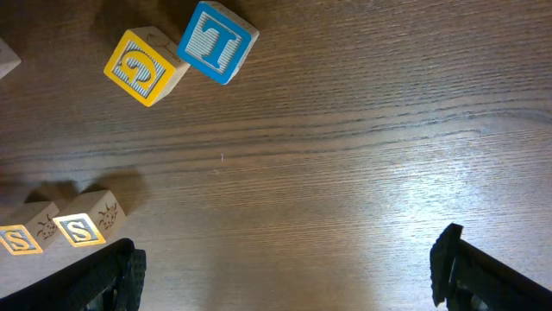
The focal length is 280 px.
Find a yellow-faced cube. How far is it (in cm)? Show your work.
Position in the image: (147, 68)
Opposite edges: (125, 90), (167, 37)
Apparent size = √((167 − 125)² + (90 − 37)²) = 68 px
Actual size ≈ 4.0 cm
Distance = focal length × actual size ÷ apparent size = 280 × 4.0 ÷ 68 = 16.5 cm
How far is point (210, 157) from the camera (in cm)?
21.1
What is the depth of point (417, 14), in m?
0.159
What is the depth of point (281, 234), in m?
0.241
